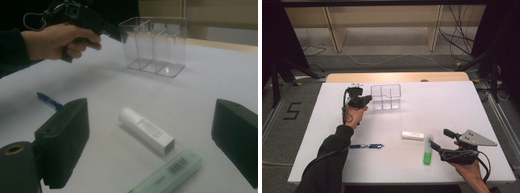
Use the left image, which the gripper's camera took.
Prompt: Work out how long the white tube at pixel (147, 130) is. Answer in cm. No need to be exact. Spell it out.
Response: Nine centimetres

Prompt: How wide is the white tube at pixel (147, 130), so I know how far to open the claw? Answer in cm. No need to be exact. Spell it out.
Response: Two centimetres

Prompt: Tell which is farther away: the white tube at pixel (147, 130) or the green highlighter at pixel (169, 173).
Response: The white tube

